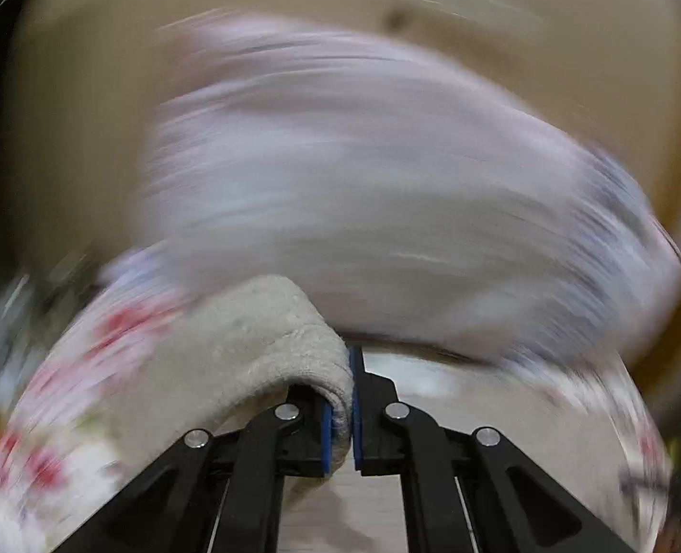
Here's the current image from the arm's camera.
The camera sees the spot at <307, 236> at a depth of 12.4 inches.
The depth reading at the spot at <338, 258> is 12.9 inches.
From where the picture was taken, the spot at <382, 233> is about 12.4 inches away.
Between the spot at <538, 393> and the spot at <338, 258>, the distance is 14.6 inches.
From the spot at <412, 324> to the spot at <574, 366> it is 14.5 inches.
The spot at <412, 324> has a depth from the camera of 15.4 inches.
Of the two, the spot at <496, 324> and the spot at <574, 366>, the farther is the spot at <574, 366>.
